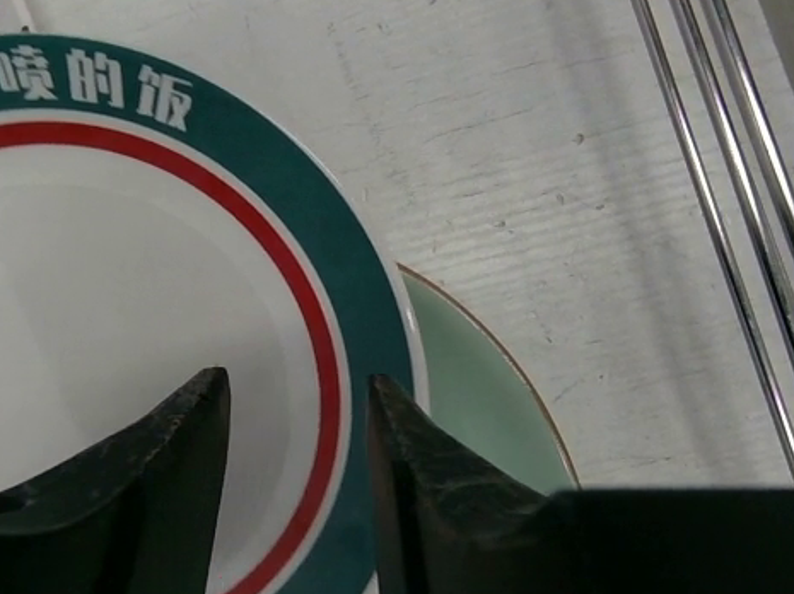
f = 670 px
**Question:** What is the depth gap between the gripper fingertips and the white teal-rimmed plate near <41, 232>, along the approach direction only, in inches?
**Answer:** Around 1.7 in

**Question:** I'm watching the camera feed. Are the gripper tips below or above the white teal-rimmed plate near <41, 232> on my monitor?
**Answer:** Below

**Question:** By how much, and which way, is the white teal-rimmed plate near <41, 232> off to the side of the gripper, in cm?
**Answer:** Left 6.7 cm

